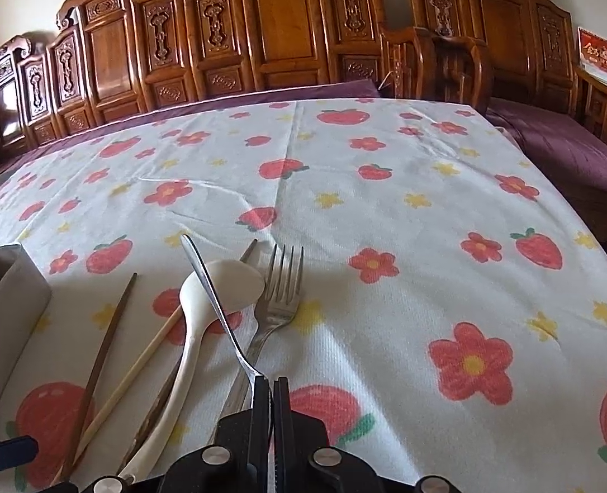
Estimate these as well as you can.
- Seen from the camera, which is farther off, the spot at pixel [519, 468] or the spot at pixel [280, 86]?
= spot at pixel [280, 86]
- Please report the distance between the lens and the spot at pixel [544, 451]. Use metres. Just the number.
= 0.125
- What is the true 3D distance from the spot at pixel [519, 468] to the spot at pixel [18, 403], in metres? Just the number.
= 0.319
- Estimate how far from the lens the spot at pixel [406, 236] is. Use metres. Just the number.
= 0.266
